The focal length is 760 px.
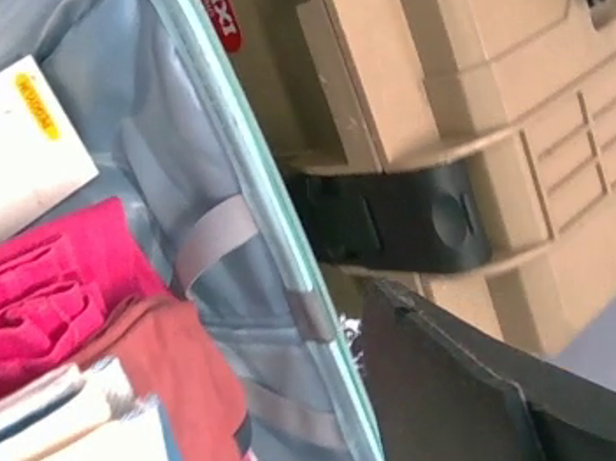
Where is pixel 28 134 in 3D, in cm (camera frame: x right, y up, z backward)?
(-14.6, 5.1, -38.1)

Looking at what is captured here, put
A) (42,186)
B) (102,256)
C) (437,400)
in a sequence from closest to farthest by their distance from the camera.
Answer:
1. (437,400)
2. (102,256)
3. (42,186)

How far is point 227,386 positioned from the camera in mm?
384

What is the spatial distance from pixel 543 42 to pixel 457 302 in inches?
4.75

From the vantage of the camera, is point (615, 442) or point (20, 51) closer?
point (615, 442)

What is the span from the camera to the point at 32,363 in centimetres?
30.7

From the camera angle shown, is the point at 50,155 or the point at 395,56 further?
the point at 50,155

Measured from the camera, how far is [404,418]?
129mm

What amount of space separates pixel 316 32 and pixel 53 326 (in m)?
0.173

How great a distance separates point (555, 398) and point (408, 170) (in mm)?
252

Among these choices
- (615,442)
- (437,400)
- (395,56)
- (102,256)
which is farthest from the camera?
(102,256)

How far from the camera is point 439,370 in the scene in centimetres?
11.2

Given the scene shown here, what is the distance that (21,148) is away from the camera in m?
0.379

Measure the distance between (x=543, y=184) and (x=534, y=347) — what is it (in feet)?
0.252

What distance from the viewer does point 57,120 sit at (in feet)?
1.281

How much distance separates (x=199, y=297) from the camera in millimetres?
438

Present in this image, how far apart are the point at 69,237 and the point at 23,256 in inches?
1.17

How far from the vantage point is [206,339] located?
371 mm

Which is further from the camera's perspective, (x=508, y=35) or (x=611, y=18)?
(x=611, y=18)

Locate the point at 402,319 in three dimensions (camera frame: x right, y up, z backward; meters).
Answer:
(0.015, -0.014, -0.128)

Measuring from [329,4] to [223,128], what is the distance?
0.262 ft

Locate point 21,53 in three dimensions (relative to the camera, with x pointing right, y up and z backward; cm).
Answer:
(-14.8, 9.2, -37.4)

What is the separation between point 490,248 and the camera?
349mm
